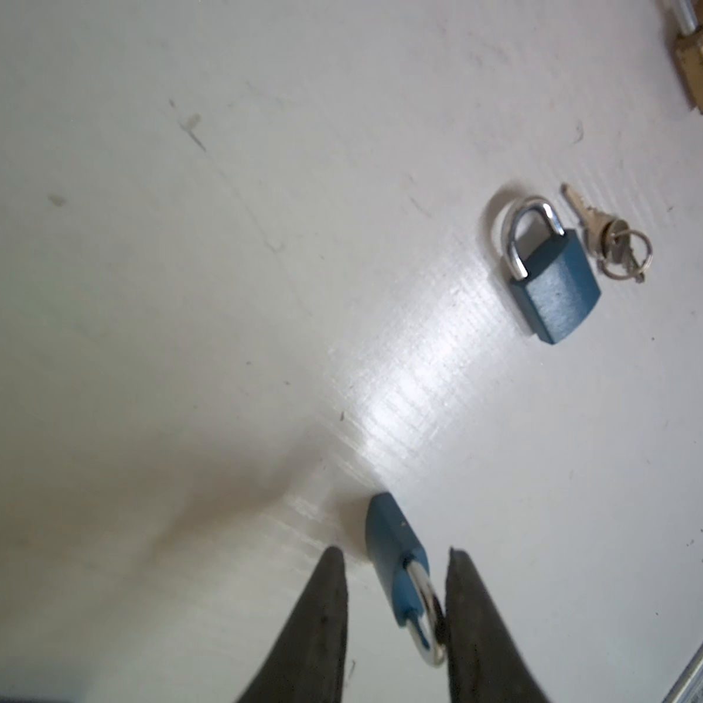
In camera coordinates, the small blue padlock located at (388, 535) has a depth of 4.4 in.
